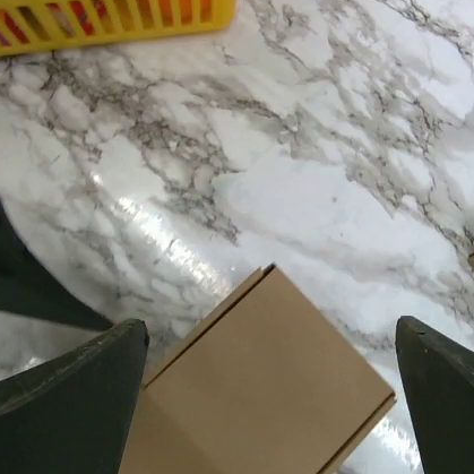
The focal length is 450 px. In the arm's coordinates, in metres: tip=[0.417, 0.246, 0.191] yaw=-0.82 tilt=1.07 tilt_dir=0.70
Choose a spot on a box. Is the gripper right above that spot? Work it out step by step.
Box: at (265, 398)
Spot straight below the gripper: (259, 339)
Error right in the image ≈ 0.003 m
Error up in the image ≈ -0.033 m
Image right, in the arm's axes = (cos(yaw), sin(yaw)) = (cos(-0.82), sin(-0.82)) = (0.682, -0.731)
Image up, in the arm's axes = (-sin(yaw), cos(yaw)) = (0.731, 0.682)
Move = error right × image right + error up × image up = 0.003 × (0.682, -0.731) + (-0.033) × (0.731, 0.682) = (-0.022, -0.025) m
New position = tip + move = (0.417, 0.246) + (-0.022, -0.025) = (0.395, 0.221) m
Distance to move = √((-0.022)² + (-0.025)²) = 0.033 m
Lined up (within 0.02 m)? 0.033 ≥ 0.02, so no
